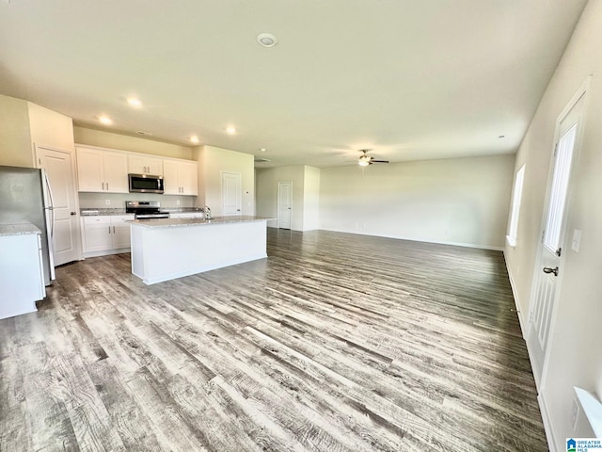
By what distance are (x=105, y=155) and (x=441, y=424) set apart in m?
6.75

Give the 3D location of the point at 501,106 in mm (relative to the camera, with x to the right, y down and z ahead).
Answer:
(2718, -1610, 3348)

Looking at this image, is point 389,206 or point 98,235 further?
point 389,206

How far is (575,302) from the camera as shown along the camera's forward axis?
4.42 feet

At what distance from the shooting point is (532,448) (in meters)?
1.38

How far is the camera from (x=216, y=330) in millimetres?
2500

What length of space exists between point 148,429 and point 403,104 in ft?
13.5

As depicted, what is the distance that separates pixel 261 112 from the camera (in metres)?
3.86

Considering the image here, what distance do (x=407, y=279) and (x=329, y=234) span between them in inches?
188

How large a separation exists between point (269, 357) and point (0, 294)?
118 inches

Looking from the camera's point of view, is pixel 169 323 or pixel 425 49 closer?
pixel 425 49

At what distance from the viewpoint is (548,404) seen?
152 cm

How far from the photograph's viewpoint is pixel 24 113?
372 cm

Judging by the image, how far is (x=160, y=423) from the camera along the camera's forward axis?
1471 millimetres

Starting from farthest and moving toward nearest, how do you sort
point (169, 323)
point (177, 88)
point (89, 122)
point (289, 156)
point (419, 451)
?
1. point (289, 156)
2. point (89, 122)
3. point (177, 88)
4. point (169, 323)
5. point (419, 451)

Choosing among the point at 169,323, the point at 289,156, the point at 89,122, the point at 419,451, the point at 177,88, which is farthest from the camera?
the point at 289,156

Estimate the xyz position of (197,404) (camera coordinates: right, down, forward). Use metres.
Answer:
(-0.68, 1.16, 1.61)

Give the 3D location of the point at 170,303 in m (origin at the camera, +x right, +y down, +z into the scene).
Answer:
(-1.62, 0.97, 3.08)

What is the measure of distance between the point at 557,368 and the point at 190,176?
23.6 ft

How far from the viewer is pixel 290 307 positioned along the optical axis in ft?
10.0

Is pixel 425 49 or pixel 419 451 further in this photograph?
pixel 425 49

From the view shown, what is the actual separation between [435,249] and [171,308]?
21.6 ft

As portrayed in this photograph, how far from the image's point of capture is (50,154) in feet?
13.5
